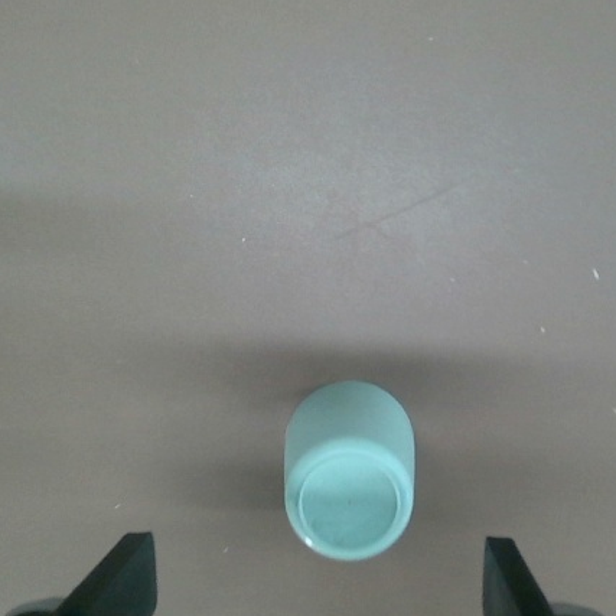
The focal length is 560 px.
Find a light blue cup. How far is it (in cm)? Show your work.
Pixel: (349, 446)
Endpoints: (284, 471), (413, 471)
Span in pixels = 413 - 284 = 129 px
True span: about 5.7 cm
Distance = focal length * true span / span in pixels = 560 * 5.7 / 129 = 24.7 cm
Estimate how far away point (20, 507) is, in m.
0.333
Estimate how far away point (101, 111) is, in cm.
30.3
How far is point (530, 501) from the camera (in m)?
0.329
